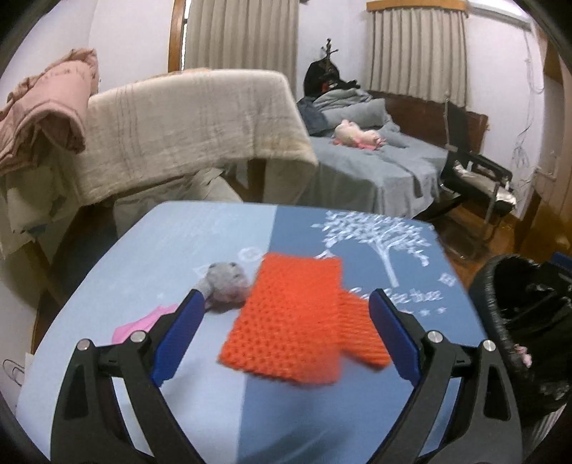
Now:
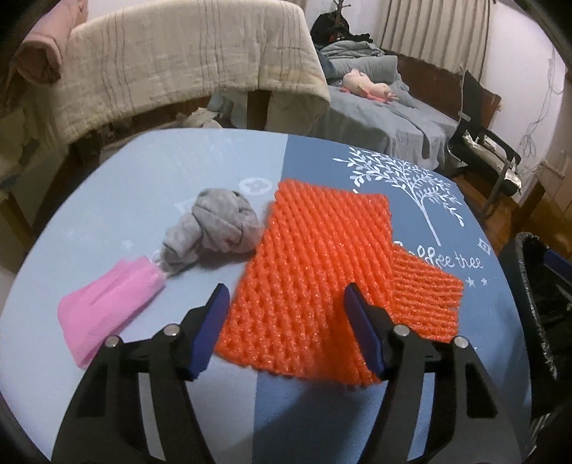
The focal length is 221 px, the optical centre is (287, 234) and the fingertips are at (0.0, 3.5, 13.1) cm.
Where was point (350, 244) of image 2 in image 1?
[307, 295]
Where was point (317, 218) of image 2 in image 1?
[287, 279]
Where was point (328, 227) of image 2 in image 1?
[294, 284]
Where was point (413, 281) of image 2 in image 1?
[358, 316]
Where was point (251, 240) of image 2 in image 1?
[243, 294]
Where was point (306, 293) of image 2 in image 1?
[276, 325]
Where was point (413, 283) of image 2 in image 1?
[358, 318]
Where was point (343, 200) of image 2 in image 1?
[305, 265]
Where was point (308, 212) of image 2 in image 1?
[281, 275]
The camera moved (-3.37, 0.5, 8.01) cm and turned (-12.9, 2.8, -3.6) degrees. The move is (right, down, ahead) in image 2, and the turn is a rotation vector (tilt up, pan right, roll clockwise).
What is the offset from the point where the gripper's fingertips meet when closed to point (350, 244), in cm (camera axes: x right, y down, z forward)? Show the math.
In image 1: (307, 295)
Lens distortion: small
Without the rotation = (307, 295) rotated by (12.9, -2.8, 3.6) degrees = (293, 244)
Disparity in x = 293 − 350 = -57 px
Pixels from centre = 293 − 287 = 6 px
Depth = (focal length × move right − pixels from centre × move ahead) / disparity = (221 × (-3.37) − 6 × 8.01) / (-57) = (-744.77 − 48.06) / (-57) = -792.83 / (-57) = 13.9 cm
Right of the camera ≈ 4.1 cm
Down from the camera ≈ 0.7 cm
From the fingertips = (right, down, depth) − fingertips = (4.1, 0.7, 13.9) − (0.0, 3.5, 13.1) = (4.1, -2.8, 0.8) cm
If I closed now, would that point be between the fingertips? no
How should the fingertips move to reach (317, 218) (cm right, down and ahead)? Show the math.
In image 1: (287, 279)
Lens distortion: small
Without the rotation = (287, 279) rotated by (12.9, -2.8, 3.6) degrees = (275, 228)
Disparity in x = 275 − 317 = -42 px
Pixels from centre = 275 − 287 = -12 px
Depth = (focal length × move right − pixels from centre × move ahead) / disparity = (221 × (-3.37) − (-12) × 8.01) / (-42) = (-744.77 − (-96.12)) / (-42) = -648.65 / (-42) = 15.4 cm
Right of the camera = (x − centre x) × depth / focal length = (317 − 287) × 15.4 / 221 = 2.1 cm
Down from the camera = (y − centre y) × depth / focal length = (218 − 234) × 15.4 / 221 = -1.1 cm
From the fingertips = (right, down, depth) − fingertips = (2.1, -1.1, 15.4) − (0.0, 3.5, 13.1) = (2.1, -4.6, 2.3) cm
If I closed now, would that point be between the fingertips? no
